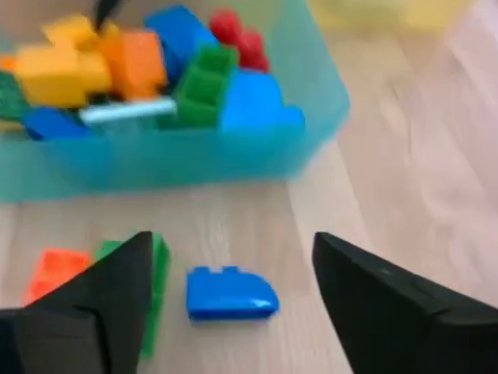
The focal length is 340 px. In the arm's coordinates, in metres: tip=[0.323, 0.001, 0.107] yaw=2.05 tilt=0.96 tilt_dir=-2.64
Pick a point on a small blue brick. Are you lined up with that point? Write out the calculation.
Small blue brick: pixel (229, 295)
Spot straight below the gripper: (231, 305)
Gap right in the picture ≈ -0.001 m
Gap up in the picture ≈ 0.005 m
Picture right, in the arm's axes = (cos(yaw), sin(yaw)) = (cos(2.05), sin(2.05)) = (-0.461, 0.887)
Picture up, in the arm's axes = (-sin(yaw), cos(yaw)) = (-0.887, -0.461)
Move = gap right · picture right + gap up · picture up = -0.001 · (-0.461, 0.887) + 0.005 · (-0.887, -0.461) = (-0.004, -0.003) m
Target = tip + move = (0.323, 0.001) + (-0.004, -0.003) = (0.319, -0.002) m
Length of the move = √((-0.004)² + (-0.003)²) = 0.005 m
Lined up (within 0.02 m)? 0.005 < 0.02, so yes
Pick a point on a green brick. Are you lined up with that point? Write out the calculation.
Green brick: pixel (6, 105)
Spot straight below the gripper: (231, 305)
Gap right in the picture ≈ -0.148 m
Gap up in the picture ≈ 0.130 m
Picture right, in the arm's axes = (cos(yaw), sin(yaw)) = (cos(2.05), sin(2.05)) = (-0.461, 0.887)
Picture up, in the arm's axes = (-sin(yaw), cos(yaw)) = (-0.887, -0.461)
Move = gap right · picture right + gap up · picture up = -0.148 · (-0.461, 0.887) + 0.130 · (-0.887, -0.461) = (-0.047, -0.191) m
Target = tip + move = (0.323, 0.001) + (-0.047, -0.191) = (0.276, -0.190) m
Length of the move = √((-0.047)² + (-0.191)²) = 0.197 m
Lined up (within 0.02 m)? 0.197 ≥ 0.02, so no
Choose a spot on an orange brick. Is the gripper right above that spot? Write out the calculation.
Orange brick: pixel (63, 263)
Spot straight below the gripper: (231, 305)
Gap right in the picture ≈ -0.092 m
Gap up in the picture ≈ 0.026 m
Picture right, in the arm's axes = (cos(yaw), sin(yaw)) = (cos(2.05), sin(2.05)) = (-0.461, 0.887)
Picture up, in the arm's axes = (-sin(yaw), cos(yaw)) = (-0.887, -0.461)
Move = gap right · picture right + gap up · picture up = -0.092 · (-0.461, 0.887) + 0.026 · (-0.887, -0.461) = (0.019, -0.094) m
Target = tip + move = (0.323, 0.001) + (0.019, -0.094) = (0.342, -0.093) m
Length of the move = √(0.019² + (-0.094)²) = 0.096 m
Lined up (within 0.02 m)? 0.096 ≥ 0.02, so no
